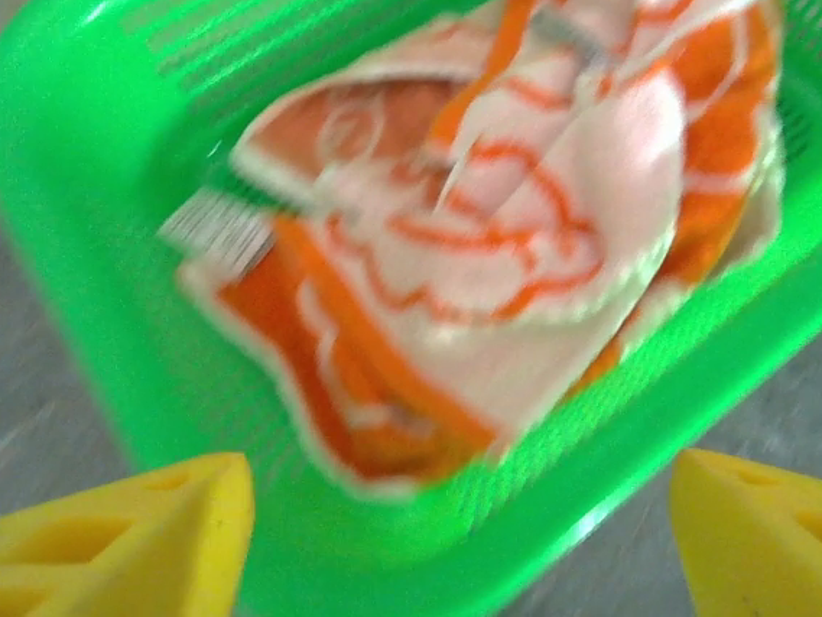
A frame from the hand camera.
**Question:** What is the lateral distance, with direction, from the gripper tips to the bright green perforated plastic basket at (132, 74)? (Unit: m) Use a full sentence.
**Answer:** Compared with the fingertips, the bright green perforated plastic basket at (132, 74) sits off to the side by 0.139 m to the left.

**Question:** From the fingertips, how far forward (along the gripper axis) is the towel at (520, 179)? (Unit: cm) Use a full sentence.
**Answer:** The approach depth from the fingertips to the towel at (520, 179) is about 15.8 cm.

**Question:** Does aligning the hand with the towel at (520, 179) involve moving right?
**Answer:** Yes

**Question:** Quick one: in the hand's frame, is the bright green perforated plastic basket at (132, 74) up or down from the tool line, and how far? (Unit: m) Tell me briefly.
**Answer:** It's 0.041 m up in the gripper's frame.

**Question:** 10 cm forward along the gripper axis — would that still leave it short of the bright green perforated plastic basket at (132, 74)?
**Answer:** Yes

